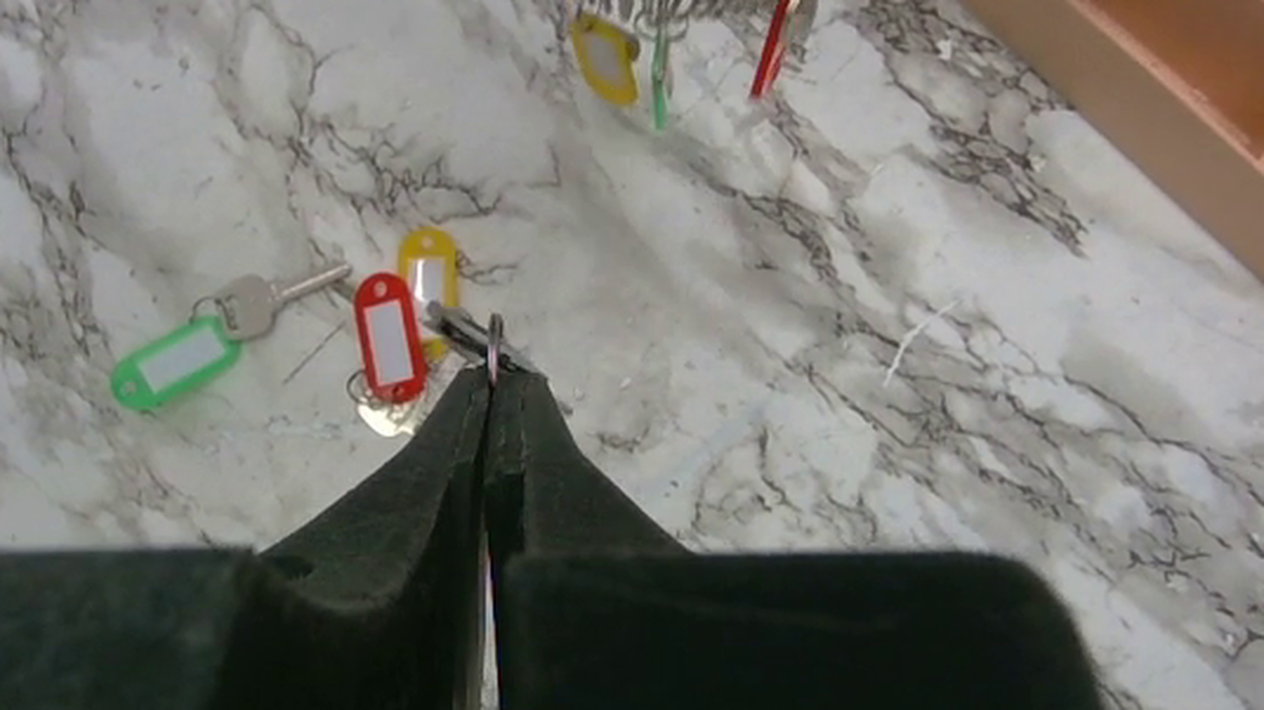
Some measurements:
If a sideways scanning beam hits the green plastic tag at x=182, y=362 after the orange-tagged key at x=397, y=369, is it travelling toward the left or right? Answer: left
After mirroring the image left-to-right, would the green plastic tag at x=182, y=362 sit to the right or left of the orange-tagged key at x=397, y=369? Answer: right
